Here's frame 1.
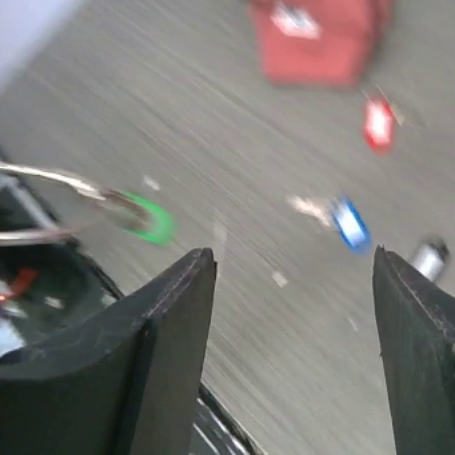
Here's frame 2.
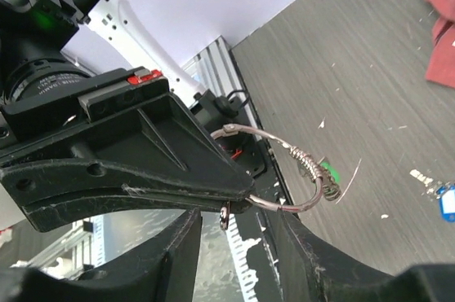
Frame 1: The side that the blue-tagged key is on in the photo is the right.
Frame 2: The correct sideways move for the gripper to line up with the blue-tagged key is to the right.
